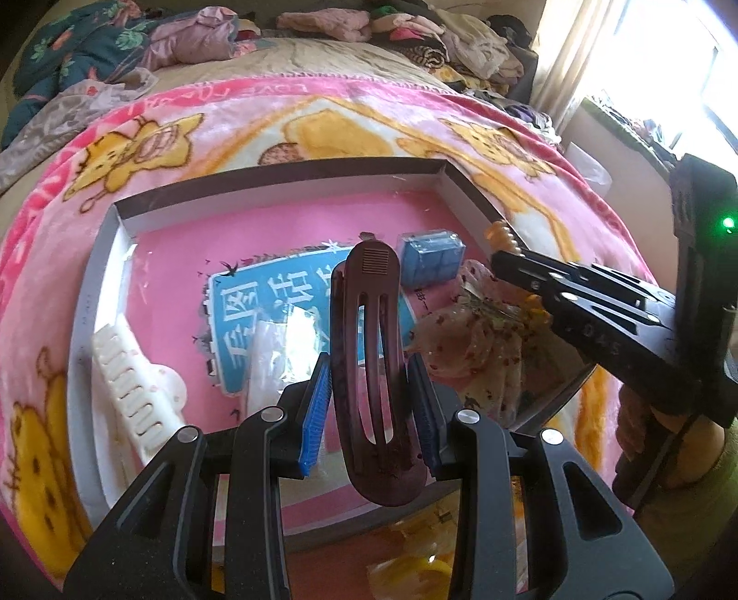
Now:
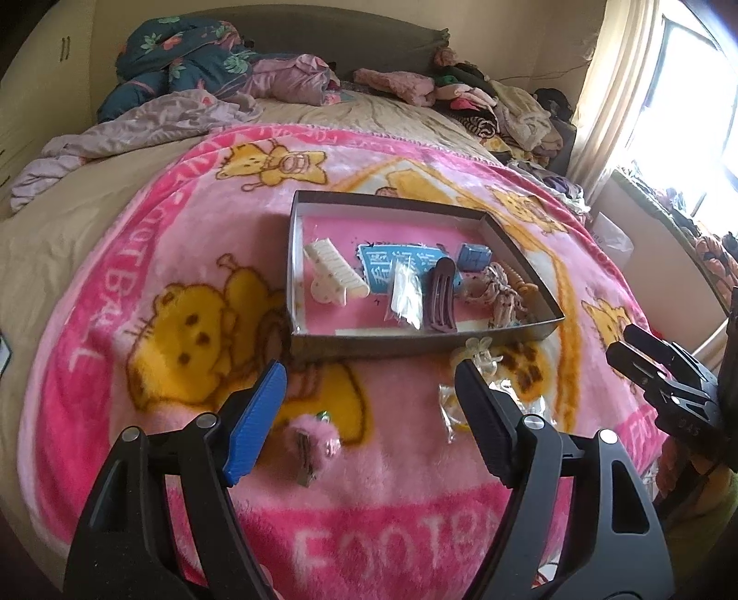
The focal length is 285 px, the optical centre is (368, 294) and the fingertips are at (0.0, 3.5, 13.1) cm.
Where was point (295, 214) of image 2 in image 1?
[110, 247]
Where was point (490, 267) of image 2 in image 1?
[465, 274]
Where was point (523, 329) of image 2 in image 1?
[545, 413]
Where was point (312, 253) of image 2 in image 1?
[95, 360]
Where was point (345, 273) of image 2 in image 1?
[142, 404]
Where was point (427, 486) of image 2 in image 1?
out of view
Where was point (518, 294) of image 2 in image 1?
[523, 325]
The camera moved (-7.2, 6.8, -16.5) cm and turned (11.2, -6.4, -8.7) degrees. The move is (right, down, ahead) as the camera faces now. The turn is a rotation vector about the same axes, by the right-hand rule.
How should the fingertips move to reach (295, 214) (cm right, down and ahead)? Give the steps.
Same point in image 1: (110, 247)
Lens distortion: too large to triangulate
Depth by eye ≈ 33.0 cm
Right of the camera ≈ -8.9 cm
Down from the camera ≈ -9.7 cm
Offset = (right, down, depth) - fingertips = (-8.9, -9.7, 33.0) - (0.0, 3.5, 13.1) = (-8.9, -13.2, 19.9) cm
Would the fingertips close on that exact spot? no
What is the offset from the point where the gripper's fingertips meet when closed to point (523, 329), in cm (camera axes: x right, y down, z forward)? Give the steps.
Same point in image 1: (545, 413)
Lens distortion: too large to triangulate
Depth by eye ≈ 25.5 cm
Right of the camera ≈ 15.6 cm
Down from the camera ≈ 3.5 cm
Offset = (right, down, depth) - fingertips = (15.6, 3.5, 25.5) - (0.0, 3.5, 13.1) = (15.6, 0.0, 12.4) cm
Would the fingertips close on that exact spot? no
